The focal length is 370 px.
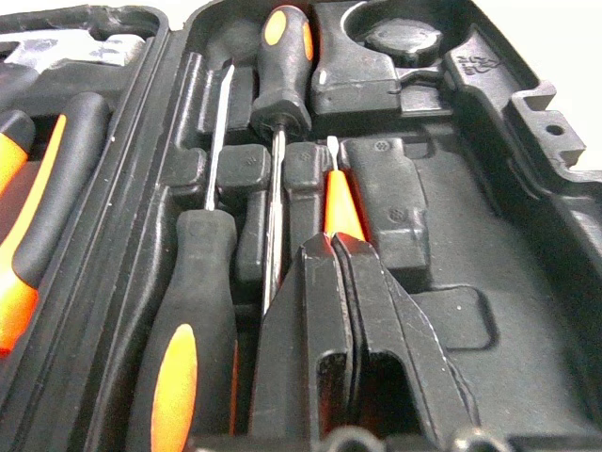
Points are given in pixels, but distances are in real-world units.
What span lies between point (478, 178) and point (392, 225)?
4.5cm

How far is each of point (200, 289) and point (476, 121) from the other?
4.28 inches

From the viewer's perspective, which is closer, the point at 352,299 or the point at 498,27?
the point at 352,299

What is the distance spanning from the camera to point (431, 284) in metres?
0.10

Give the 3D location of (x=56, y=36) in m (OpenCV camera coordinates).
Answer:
(-0.130, -0.103, 0.195)

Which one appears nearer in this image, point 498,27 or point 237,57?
point 498,27

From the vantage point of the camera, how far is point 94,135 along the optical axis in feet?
0.43

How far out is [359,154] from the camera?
12.0 centimetres

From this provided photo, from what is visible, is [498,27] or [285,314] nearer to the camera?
[285,314]

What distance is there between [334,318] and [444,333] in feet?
0.16

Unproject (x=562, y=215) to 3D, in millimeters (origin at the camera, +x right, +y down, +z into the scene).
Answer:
(70, -4, 98)

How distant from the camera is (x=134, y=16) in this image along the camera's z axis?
19.2 centimetres

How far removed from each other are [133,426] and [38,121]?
14.1 centimetres

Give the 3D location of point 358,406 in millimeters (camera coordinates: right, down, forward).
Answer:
(10, 30, 63)

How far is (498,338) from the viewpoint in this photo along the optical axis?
94 millimetres

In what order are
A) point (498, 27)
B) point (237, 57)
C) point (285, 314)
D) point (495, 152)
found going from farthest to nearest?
point (237, 57)
point (498, 27)
point (495, 152)
point (285, 314)

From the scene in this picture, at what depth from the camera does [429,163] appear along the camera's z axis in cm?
13.2

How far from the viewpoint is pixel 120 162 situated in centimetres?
12.5

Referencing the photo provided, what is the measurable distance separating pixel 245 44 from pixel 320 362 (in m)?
0.17

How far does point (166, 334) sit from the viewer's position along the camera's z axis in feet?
0.28

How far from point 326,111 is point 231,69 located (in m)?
0.06

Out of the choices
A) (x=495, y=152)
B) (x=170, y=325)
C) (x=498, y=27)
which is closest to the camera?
(x=170, y=325)

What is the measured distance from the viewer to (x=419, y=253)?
0.10 m
